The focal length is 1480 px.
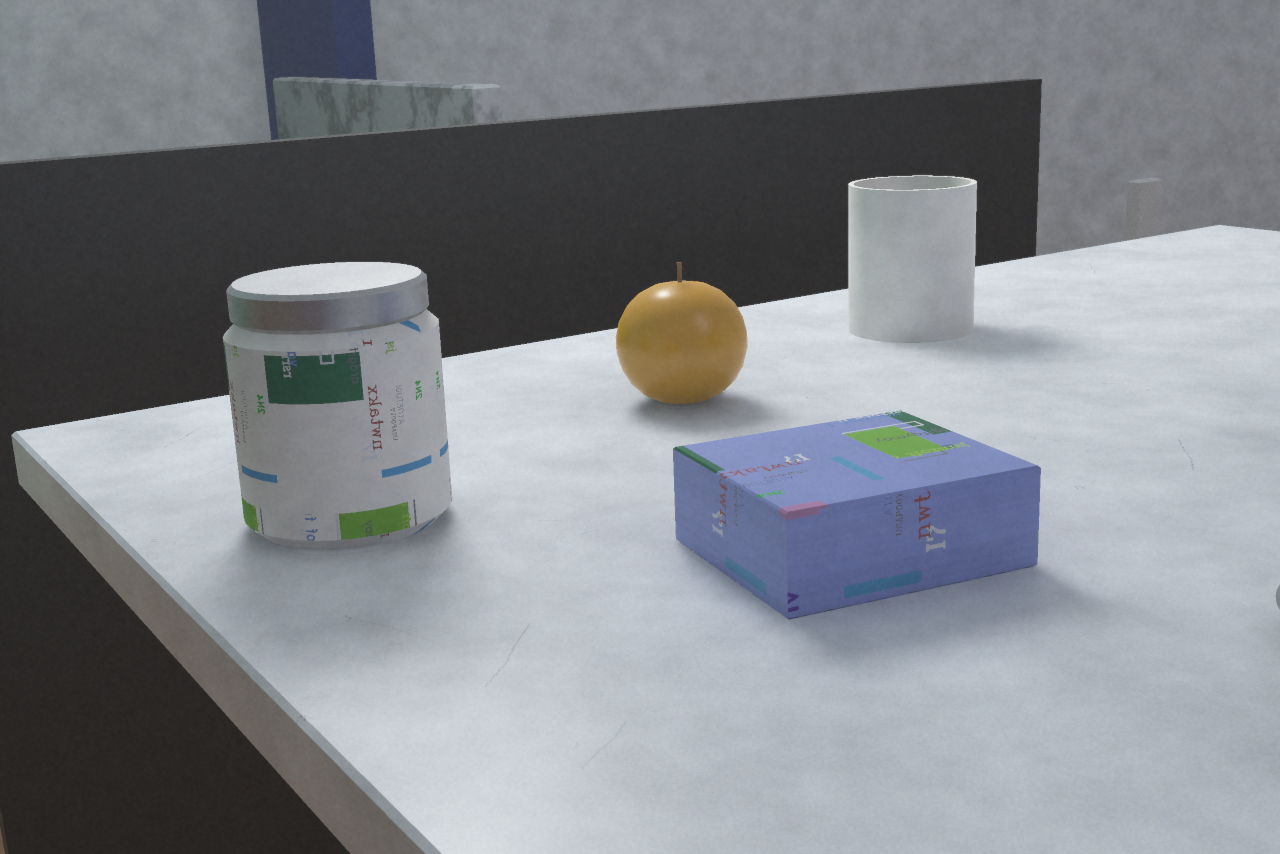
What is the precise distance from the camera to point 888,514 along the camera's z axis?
492 millimetres

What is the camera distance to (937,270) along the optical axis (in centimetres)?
86.4

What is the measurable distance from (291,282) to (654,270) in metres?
0.665

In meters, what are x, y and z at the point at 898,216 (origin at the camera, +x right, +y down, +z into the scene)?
(0.149, -0.122, 0.857)

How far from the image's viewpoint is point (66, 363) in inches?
38.23

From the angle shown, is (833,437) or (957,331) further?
(957,331)

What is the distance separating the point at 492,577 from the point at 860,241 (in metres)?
0.423

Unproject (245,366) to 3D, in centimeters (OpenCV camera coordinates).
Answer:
(-14.7, -2.3, 55.3)

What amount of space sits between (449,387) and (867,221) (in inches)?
10.39

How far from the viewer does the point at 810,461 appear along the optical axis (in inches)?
20.81

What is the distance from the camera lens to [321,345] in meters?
0.543

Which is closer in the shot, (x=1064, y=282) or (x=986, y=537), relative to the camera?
(x=986, y=537)

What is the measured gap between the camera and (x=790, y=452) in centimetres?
54.0

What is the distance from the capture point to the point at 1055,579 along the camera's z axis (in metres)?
0.512

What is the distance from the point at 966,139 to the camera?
1.375 metres

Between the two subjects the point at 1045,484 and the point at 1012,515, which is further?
the point at 1045,484

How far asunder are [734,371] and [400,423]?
230 mm
